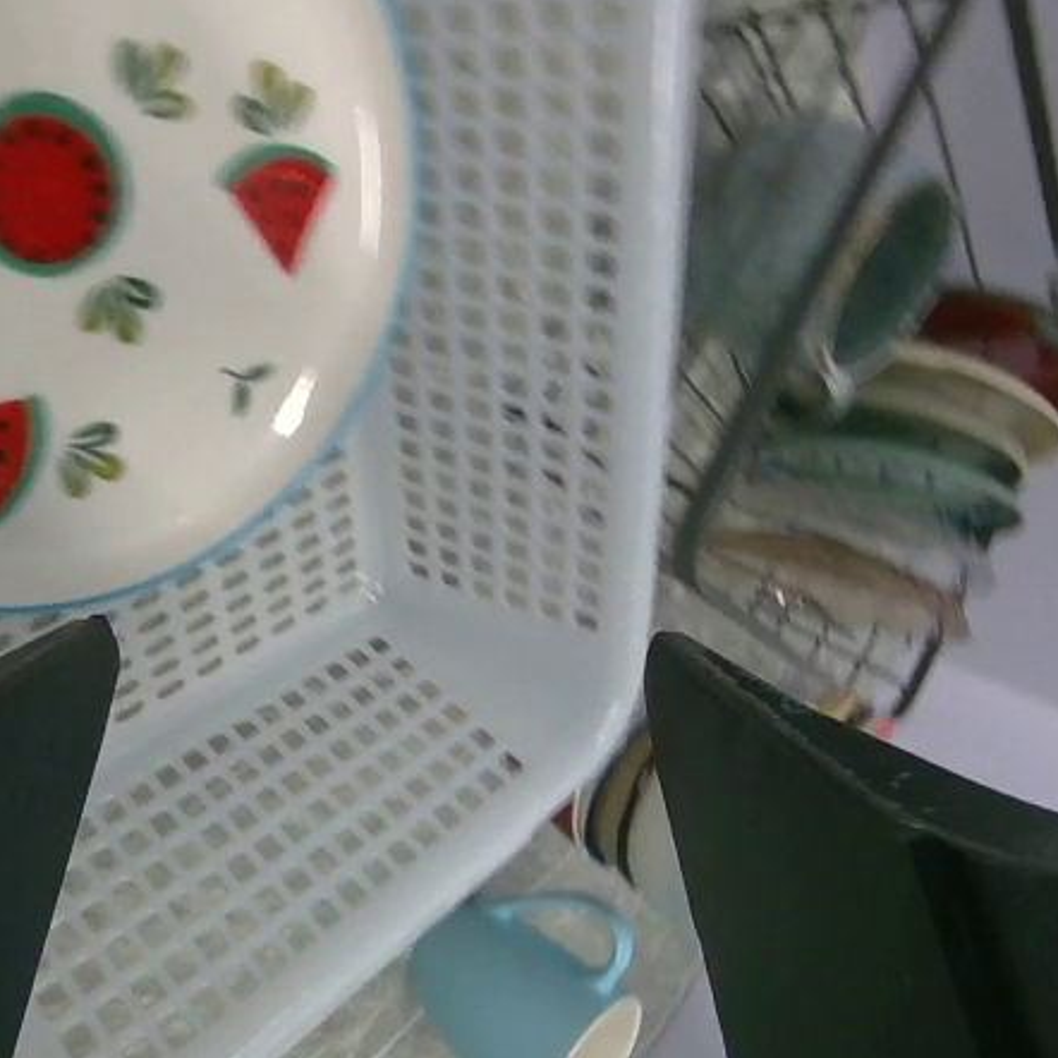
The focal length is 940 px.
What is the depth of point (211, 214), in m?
0.254
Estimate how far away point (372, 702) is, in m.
0.344
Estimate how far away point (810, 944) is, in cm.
8.5
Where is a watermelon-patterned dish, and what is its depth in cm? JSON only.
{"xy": [29, 238], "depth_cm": 22.5}
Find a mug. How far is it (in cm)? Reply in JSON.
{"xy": [542, 1023], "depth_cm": 44.7}
